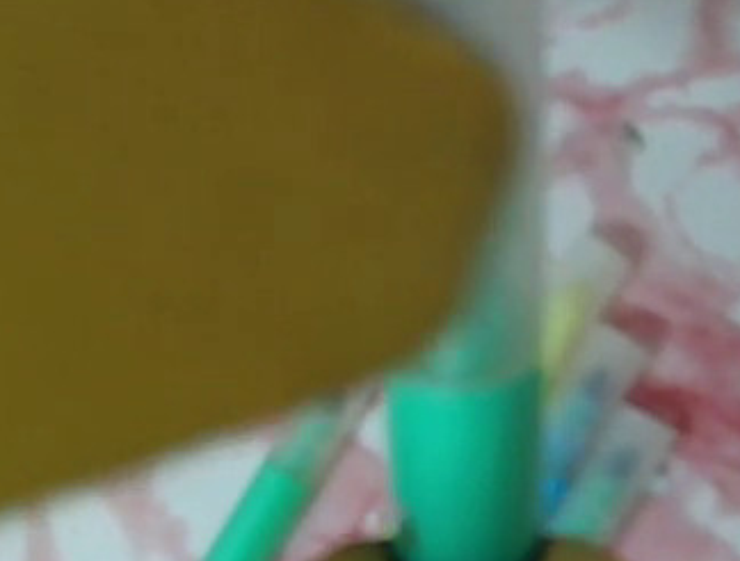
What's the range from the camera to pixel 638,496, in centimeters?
Estimated at 20.7 cm.
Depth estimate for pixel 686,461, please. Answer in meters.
I'd estimate 0.207 m.
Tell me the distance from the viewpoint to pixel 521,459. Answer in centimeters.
Pixel 521,459 sits about 8.0 cm away.
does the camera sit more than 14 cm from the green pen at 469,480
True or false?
false
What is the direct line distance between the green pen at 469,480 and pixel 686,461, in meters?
Just about 0.144 m.
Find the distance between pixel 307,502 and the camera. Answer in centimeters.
Around 24.0 cm.
